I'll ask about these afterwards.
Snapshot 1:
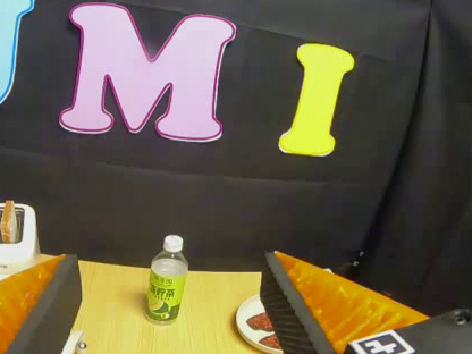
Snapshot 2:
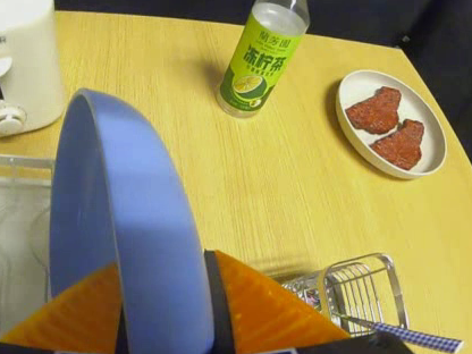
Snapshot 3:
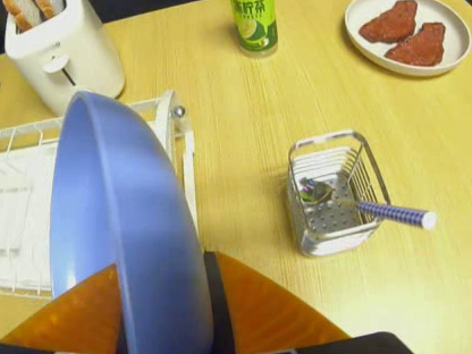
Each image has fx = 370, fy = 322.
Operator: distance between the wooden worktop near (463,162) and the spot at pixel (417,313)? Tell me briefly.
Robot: Roughly 20.1cm.
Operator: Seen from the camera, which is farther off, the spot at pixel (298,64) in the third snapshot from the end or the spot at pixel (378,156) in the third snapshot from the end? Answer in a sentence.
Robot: The spot at pixel (378,156) in the third snapshot from the end lies farther out.
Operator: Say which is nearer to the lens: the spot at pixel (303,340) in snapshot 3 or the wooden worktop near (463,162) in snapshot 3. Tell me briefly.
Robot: The spot at pixel (303,340) in snapshot 3, I think.
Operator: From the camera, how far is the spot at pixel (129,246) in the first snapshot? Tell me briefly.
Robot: 83.4cm, roughly.
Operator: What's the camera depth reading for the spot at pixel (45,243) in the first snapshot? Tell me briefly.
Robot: Around 77.9cm.
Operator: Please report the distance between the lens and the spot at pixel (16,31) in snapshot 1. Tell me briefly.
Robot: Its depth is about 58.4cm.
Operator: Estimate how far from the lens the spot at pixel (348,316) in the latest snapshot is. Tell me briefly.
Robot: The depth is 32.2cm.
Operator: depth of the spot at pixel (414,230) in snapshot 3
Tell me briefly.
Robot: 35.2cm.
